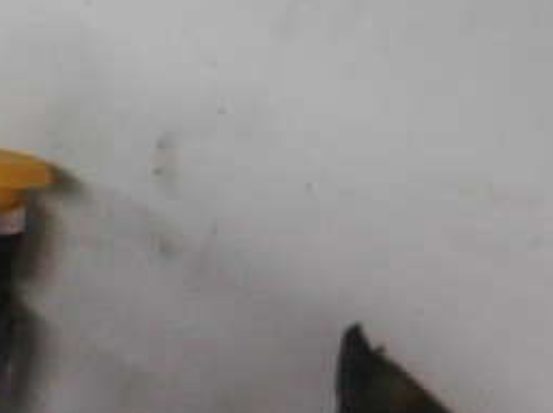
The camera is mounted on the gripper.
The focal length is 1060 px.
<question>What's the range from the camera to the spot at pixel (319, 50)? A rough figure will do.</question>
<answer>roughly 0.28 m</answer>
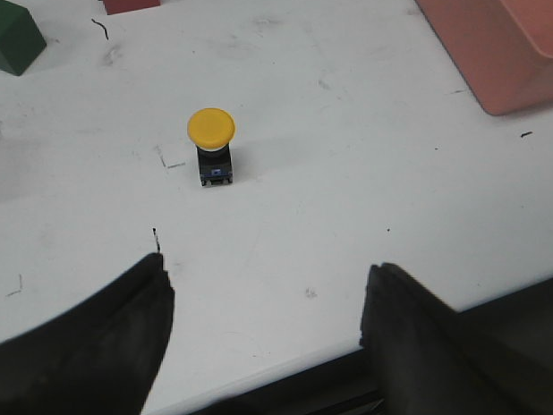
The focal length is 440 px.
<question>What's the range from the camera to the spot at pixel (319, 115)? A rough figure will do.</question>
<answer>roughly 0.45 m</answer>
